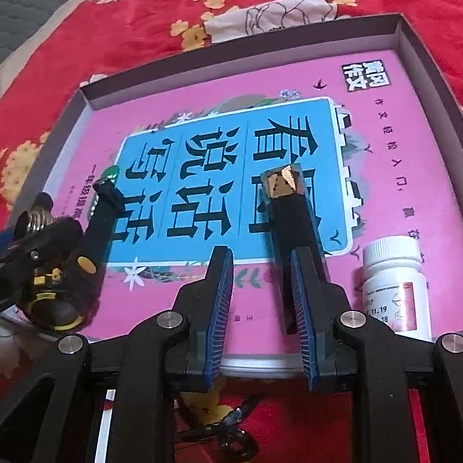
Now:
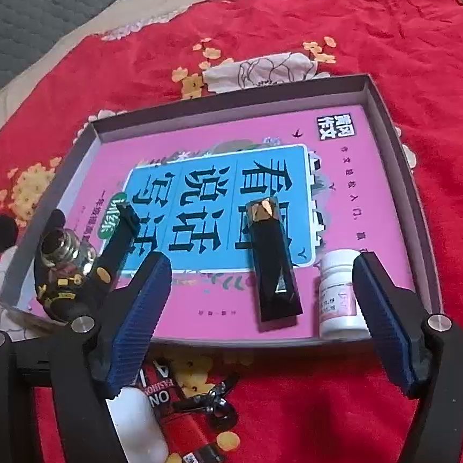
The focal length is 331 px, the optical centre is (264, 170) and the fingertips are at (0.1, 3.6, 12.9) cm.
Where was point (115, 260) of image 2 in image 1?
[99, 249]
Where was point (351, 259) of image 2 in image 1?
[405, 250]
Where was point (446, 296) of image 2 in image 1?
out of view
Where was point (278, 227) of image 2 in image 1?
[303, 204]
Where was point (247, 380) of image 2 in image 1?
[271, 400]
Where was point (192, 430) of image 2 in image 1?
[204, 461]
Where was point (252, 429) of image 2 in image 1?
[278, 459]
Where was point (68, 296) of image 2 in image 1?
[48, 296]
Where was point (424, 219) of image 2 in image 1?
out of view
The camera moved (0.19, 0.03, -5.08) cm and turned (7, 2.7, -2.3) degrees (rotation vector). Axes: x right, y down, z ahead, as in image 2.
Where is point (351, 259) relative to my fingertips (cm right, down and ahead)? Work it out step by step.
In image 1: (405, 250)
Lens distortion: large, but it has little effect on this depth
Corrected for the turn = (405, 250) rotated by (-7, -2.7, 2.3) degrees = (388, 298)
Shift in y = 298 - 259 = 39 px
Pixels from centre = 298 - 170 = 128 px
Depth = (focal length * move down - pixels from centre * move ahead) / shift = (331 * 0.03 - 128 * (-5.08)) / 39 = (9.93 - (-650.24)) / 39 = 660.17 / 39 = 16.9 cm
Right of the camera ≈ 4.7 cm
Down from the camera ≈ 4.8 cm
From the fingertips = (right, down, depth) - fingertips = (4.7, 4.8, 16.9) - (0.1, 3.6, 12.9) = (4.6, 1.2, 4.0) cm
Between the fingers? no
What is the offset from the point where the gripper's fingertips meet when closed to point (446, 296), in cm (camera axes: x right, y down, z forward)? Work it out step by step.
In image 1: out of view, so can't triangulate
Depth by eye ≈ 16.3 cm
Right of the camera ≈ 10.7 cm
Down from the camera ≈ 7.4 cm
From the fingertips = (right, down, depth) - fingertips = (10.7, 7.4, 16.3) - (0.1, 3.6, 12.9) = (10.6, 3.8, 3.4) cm
Between the fingers? no
